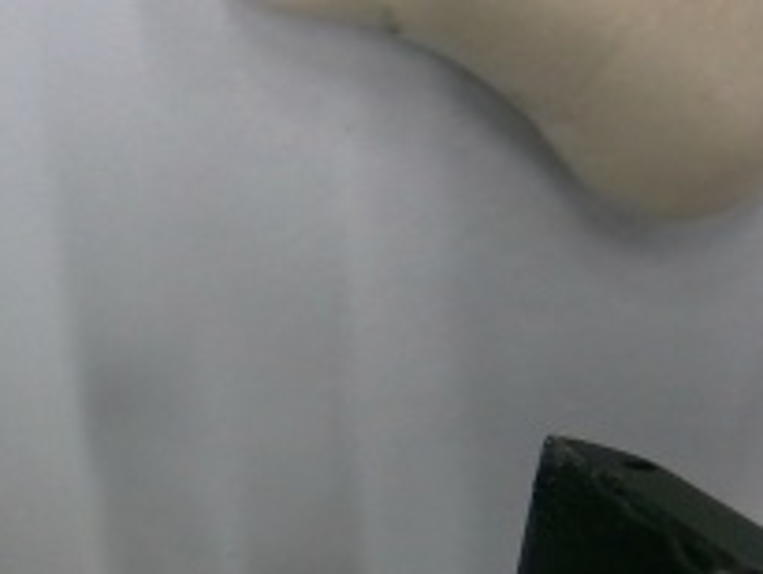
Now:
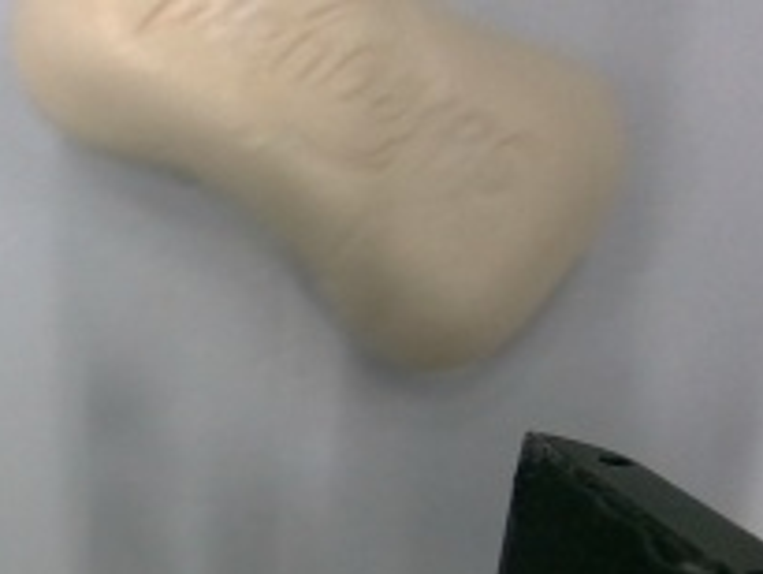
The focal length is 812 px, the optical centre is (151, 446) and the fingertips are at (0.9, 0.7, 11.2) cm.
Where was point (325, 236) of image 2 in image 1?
[581, 59]
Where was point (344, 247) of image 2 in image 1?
[604, 69]
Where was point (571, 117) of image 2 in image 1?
out of view
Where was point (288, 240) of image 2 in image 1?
[514, 87]
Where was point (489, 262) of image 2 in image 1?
out of view
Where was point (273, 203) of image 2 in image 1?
[513, 27]
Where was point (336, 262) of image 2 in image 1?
[589, 91]
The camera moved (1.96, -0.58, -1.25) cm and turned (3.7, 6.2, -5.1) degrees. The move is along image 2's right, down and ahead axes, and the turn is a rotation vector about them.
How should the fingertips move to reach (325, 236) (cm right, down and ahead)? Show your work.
Match in image 1: (581, 59)
Lens distortion: small
Corrected for the turn = (581, 59) rotated by (-3.7, -6.2, 5.1) degrees = (492, 171)
Parallax in x = 492 - 325 = 167 px
Pixels from centre = 492 - 151 = 341 px
Depth = (focal length * move right - pixels from centre * move ahead) / parallax = (812 * 1.96 - 341 * (-1.25)) / 167 = (1591.52 - (-426.25)) / 167 = 2017.77 / 167 = 12.1 cm
Right of the camera = (x - centre x) * depth / focal length = (325 - 151) * 12.1 / 812 = 2.6 cm
Down from the camera = (y - centre y) * depth / focal length = (236 - 446) * 12.1 / 812 = -3.1 cm
From the fingertips = (right, down, depth) - fingertips = (2.6, -3.1, 12.1) - (0.9, 0.7, 11.2) = (1.7, -3.8, 0.9) cm
Between the fingers? no
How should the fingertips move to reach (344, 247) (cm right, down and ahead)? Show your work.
Match in image 1: (604, 69)
Lens distortion: small
Corrected for the turn = (604, 69) rotated by (-3.7, -6.2, 5.1) degrees = (512, 183)
Parallax in x = 512 - 344 = 168 px
Pixels from centre = 512 - 151 = 361 px
Depth = (focal length * move right - pixels from centre * move ahead) / parallax = (812 * 1.96 - 361 * (-1.25)) / 168 = (1591.52 - (-451.25)) / 168 = 2042.77 / 168 = 12.2 cm
Right of the camera = (x - centre x) * depth / focal length = (344 - 151) * 12.2 / 812 = 2.9 cm
Down from the camera = (y - centre y) * depth / focal length = (247 - 446) * 12.2 / 812 = -3.0 cm
From the fingertips = (right, down, depth) - fingertips = (2.9, -3.0, 12.2) - (0.9, 0.7, 11.2) = (2.0, -3.7, 1.0) cm
Between the fingers? no
